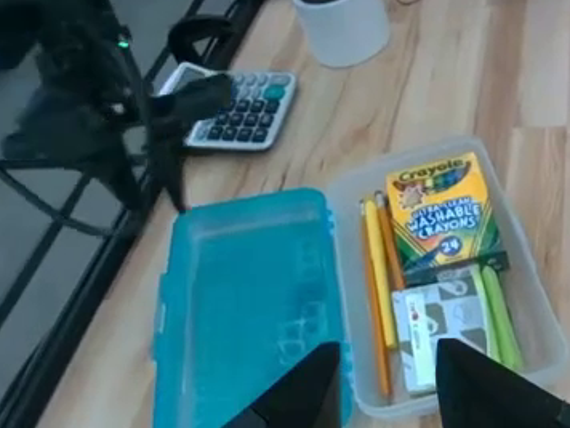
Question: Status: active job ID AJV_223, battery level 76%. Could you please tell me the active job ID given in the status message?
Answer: The active job ID is AJV_223.

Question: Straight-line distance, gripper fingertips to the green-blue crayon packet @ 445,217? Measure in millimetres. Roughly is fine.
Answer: Roughly 288 mm.

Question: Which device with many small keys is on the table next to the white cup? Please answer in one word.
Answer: Calculator

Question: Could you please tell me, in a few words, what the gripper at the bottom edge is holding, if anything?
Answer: Nothing at all

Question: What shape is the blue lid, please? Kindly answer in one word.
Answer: Rectangular

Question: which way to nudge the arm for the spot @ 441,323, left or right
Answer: Right.

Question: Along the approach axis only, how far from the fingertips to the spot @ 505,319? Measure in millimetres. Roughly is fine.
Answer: Roughly 219 mm.

